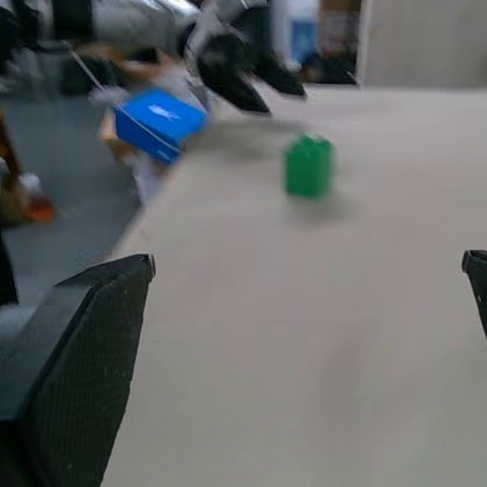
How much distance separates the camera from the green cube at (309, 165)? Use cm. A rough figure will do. About 35 cm.
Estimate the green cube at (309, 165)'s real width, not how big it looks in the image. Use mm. Around 39 mm across.
